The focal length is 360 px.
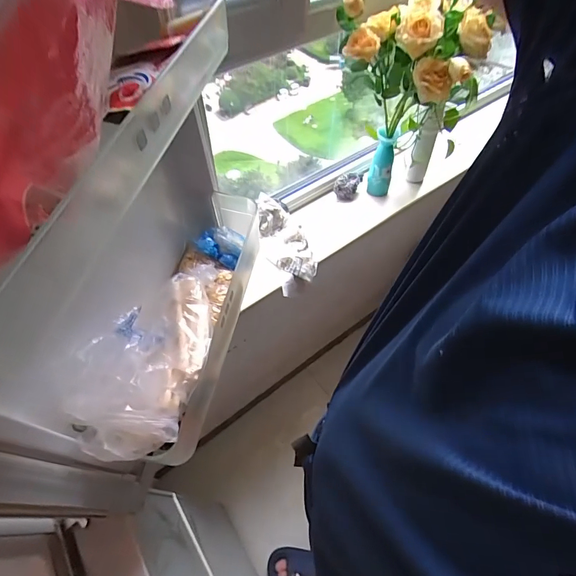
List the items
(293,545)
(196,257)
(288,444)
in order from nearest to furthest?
(196,257) < (293,545) < (288,444)

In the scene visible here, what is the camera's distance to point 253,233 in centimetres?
57.2

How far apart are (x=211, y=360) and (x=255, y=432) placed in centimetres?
103.8

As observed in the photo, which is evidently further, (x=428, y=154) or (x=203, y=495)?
(x=203, y=495)

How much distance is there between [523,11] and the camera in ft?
0.739

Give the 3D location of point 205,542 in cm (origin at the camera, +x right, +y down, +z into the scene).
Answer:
(-26.8, 83.0, 116.1)

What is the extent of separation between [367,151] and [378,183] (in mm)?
111

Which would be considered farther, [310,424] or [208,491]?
[310,424]

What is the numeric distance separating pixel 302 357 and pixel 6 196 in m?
1.280

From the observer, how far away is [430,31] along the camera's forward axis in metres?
0.655

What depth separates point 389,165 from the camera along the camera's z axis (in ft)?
3.028

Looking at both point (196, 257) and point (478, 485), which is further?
point (196, 257)

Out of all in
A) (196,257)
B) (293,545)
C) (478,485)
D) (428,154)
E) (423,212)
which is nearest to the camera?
(478,485)

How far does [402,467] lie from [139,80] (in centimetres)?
36.1

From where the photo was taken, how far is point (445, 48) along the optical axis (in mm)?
612

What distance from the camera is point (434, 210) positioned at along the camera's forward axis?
104.4 cm

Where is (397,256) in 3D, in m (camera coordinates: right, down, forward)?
(0.376, -0.108, 1.218)

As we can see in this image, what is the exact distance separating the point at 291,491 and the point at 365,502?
1.192 meters

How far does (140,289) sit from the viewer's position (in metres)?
0.461

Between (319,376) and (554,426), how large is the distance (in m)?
1.345

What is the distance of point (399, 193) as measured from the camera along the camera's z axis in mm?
987

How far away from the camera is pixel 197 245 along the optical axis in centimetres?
55.1

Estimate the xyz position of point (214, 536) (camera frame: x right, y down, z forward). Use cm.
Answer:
(-24.3, 82.3, 117.8)
